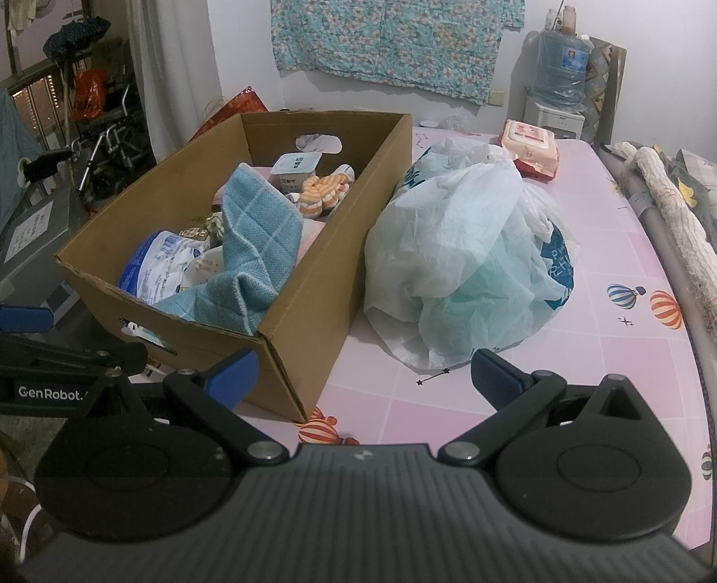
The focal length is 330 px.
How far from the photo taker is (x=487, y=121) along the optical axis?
1696 mm

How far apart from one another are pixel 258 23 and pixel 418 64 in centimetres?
91.7

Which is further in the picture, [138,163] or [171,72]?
[138,163]

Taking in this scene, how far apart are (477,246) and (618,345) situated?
21.3cm

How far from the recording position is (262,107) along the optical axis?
56.29 inches

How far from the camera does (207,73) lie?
1.237 m

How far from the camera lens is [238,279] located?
0.205 metres

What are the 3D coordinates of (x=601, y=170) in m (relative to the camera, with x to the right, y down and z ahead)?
(0.490, -0.218, 0.555)

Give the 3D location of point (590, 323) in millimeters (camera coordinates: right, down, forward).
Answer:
(245, 53, 308)

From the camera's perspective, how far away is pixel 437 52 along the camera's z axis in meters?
1.483

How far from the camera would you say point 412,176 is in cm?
34.2

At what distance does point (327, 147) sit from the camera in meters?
0.503

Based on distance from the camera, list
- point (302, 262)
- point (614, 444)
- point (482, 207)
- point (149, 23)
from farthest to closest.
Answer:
point (149, 23) > point (482, 207) > point (302, 262) > point (614, 444)

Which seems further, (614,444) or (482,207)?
(482,207)

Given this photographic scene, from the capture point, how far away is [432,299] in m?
0.271

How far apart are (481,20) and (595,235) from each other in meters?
1.547

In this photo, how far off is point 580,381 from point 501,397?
0.234m

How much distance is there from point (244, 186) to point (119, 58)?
95.20 inches

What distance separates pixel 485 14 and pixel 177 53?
59.70 inches

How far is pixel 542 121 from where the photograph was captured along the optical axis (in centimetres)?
138.1

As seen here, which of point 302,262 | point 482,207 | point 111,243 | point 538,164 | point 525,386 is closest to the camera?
point 525,386

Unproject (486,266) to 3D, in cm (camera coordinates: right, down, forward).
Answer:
(9.1, -0.6, 24.5)

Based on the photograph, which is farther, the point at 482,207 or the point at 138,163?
the point at 138,163
